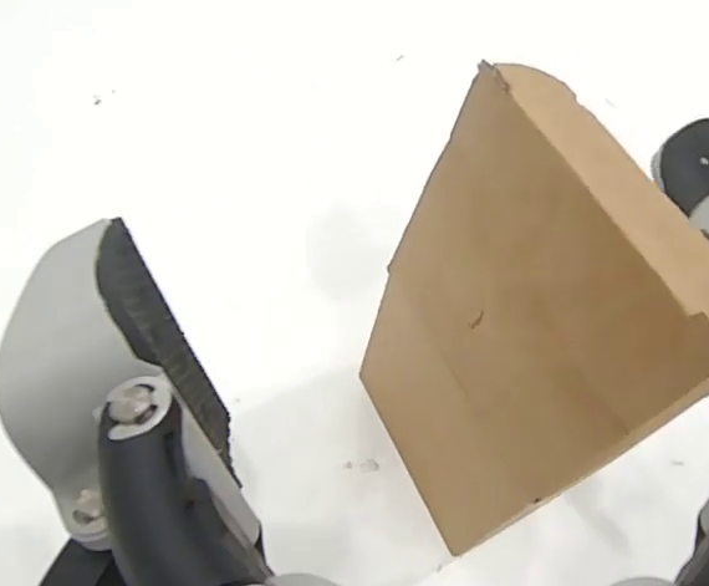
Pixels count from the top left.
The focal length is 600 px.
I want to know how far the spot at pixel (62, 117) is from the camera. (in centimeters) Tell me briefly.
The estimated depth of the spot at pixel (62, 117) from the camera is 30.3 cm.
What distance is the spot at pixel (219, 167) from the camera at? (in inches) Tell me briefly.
Relative to the camera, the spot at pixel (219, 167) sits at a depth of 12.0 in.
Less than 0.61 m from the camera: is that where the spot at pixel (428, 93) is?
yep
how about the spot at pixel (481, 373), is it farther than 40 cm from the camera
nope
